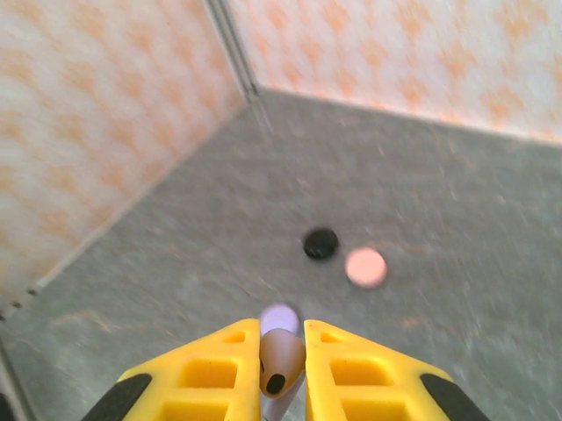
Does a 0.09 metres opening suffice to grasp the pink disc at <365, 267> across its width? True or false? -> true
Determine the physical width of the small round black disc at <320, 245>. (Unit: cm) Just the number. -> 4.8
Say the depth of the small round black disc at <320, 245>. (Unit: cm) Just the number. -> 46.5
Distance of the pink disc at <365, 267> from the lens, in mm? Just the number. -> 424
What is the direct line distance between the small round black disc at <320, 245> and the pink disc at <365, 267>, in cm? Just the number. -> 6.9
